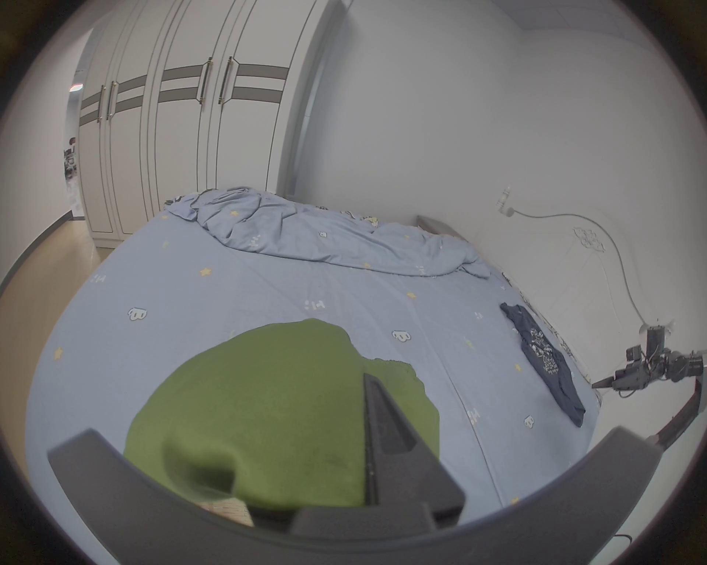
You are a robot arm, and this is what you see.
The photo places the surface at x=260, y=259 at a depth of 0.526 m.
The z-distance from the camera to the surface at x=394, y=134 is 1.241 m.
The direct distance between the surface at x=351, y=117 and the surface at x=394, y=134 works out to 0.360 m.
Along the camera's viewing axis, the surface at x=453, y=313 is 0.609 m out.
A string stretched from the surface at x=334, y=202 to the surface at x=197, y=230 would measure 1.174 m.
